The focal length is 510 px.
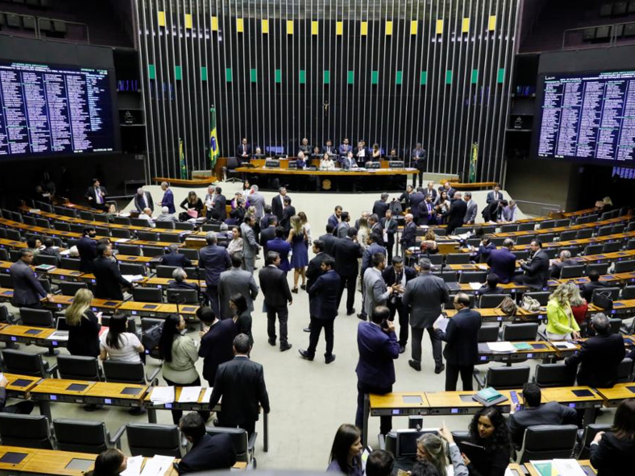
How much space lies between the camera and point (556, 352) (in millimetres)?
5762

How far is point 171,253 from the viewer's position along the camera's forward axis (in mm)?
8288

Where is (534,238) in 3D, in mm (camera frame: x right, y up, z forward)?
(4607, 0, 10782)

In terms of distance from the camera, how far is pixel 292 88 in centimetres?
2004

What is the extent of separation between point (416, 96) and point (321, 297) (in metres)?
15.2

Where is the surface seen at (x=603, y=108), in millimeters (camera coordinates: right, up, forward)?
(7382, 3340, 13097)

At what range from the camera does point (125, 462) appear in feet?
10.4

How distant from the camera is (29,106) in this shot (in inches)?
518

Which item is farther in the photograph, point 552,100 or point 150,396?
point 552,100

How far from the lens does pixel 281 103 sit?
20139 mm

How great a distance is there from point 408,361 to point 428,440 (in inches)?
148

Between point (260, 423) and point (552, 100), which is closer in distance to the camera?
point (260, 423)

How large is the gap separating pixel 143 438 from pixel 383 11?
18.6m

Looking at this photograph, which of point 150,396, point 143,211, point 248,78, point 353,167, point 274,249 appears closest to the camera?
point 150,396

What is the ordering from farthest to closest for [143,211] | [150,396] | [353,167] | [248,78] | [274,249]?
[248,78] → [353,167] → [143,211] → [274,249] → [150,396]

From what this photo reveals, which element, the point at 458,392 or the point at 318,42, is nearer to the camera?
the point at 458,392

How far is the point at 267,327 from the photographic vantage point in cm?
762

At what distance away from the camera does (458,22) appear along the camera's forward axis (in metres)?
18.4

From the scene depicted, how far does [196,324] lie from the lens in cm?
786

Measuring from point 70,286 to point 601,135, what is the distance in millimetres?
12849

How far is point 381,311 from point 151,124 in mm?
15443

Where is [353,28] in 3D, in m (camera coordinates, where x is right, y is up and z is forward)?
(1.36, 7.98, 19.51)

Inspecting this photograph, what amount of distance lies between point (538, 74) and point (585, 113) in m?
1.99
